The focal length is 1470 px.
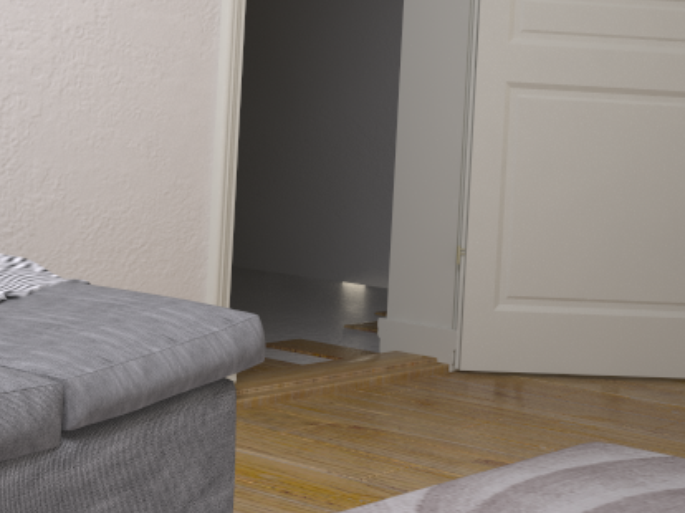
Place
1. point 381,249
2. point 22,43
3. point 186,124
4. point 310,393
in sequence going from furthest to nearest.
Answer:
point 381,249
point 310,393
point 186,124
point 22,43

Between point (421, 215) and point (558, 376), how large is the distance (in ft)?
2.29

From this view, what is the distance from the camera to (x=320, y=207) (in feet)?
24.9

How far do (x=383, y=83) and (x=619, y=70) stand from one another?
259 cm

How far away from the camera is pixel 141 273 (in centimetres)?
375

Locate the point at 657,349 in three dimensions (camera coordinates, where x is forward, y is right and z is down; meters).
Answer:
(4.94, 1.04, 0.31)

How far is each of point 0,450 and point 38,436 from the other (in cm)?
6

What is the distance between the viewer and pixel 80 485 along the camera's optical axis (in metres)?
2.10

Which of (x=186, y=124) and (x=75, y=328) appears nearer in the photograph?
(x=75, y=328)

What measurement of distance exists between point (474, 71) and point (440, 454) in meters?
1.56

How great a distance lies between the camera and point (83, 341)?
2.21 m

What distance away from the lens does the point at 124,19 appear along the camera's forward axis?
11.9ft

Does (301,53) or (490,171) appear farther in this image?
(301,53)

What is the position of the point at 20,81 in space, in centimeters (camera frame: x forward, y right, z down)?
(338, -75, -41)

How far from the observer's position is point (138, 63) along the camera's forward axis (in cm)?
366

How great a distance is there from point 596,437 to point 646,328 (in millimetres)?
1010

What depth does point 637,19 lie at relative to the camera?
4.82m

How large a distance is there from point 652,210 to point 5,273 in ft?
9.28

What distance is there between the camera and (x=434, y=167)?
16.1 ft

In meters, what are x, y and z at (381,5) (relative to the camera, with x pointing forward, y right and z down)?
(7.29, 0.19, -1.26)

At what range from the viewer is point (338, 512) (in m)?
3.10

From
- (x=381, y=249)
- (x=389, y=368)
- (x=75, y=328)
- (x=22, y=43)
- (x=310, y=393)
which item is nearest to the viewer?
(x=75, y=328)

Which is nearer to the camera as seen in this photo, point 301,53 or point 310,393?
point 310,393
